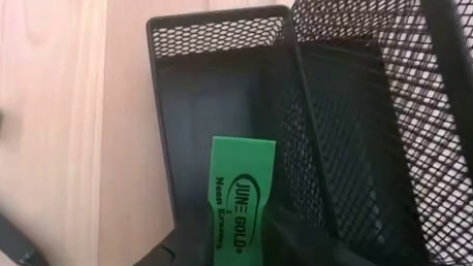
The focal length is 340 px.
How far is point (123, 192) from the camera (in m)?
0.147
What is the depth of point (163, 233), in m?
0.146
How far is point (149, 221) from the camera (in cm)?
14.6
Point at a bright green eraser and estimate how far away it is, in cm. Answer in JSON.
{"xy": [242, 205], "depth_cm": 9.8}
